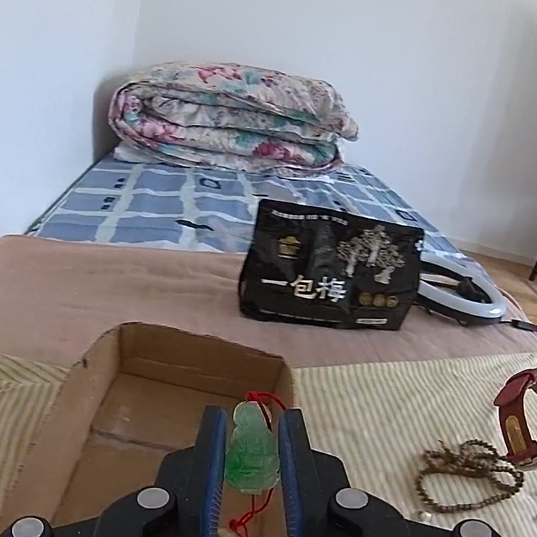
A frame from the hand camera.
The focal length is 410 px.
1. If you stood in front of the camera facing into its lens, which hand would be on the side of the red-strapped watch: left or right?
left
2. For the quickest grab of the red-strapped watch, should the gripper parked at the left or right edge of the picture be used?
right
